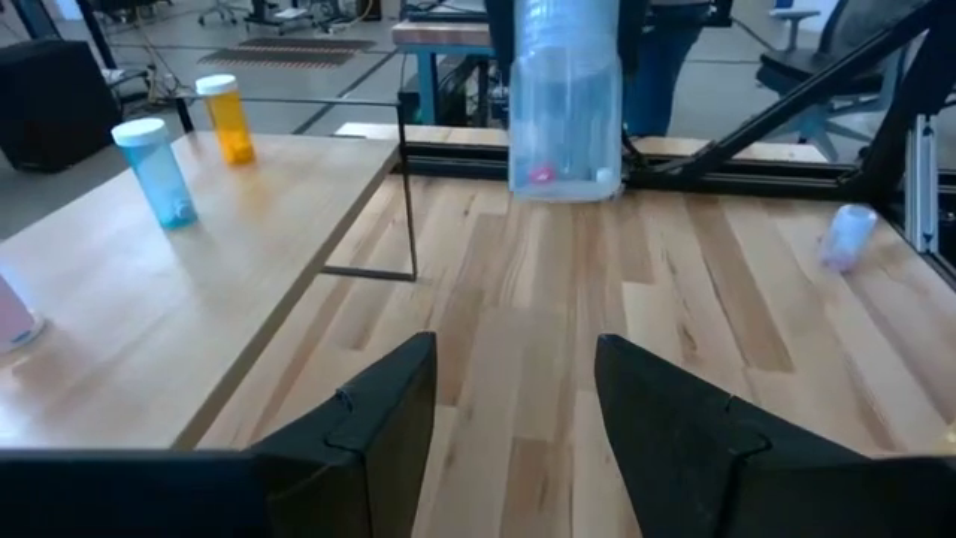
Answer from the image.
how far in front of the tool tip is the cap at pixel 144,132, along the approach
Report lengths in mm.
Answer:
Approx. 184 mm.
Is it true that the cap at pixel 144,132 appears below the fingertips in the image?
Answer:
No.
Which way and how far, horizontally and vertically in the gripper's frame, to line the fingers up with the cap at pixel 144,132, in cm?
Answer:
You'd move 20.1 cm to the left and 3.8 cm up.
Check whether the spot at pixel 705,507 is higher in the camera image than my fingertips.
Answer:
No.
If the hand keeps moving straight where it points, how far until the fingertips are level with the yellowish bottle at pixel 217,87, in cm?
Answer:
About 26.8 cm.
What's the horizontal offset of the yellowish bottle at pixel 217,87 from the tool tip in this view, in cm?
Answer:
About 19.9 cm to the left, I think.
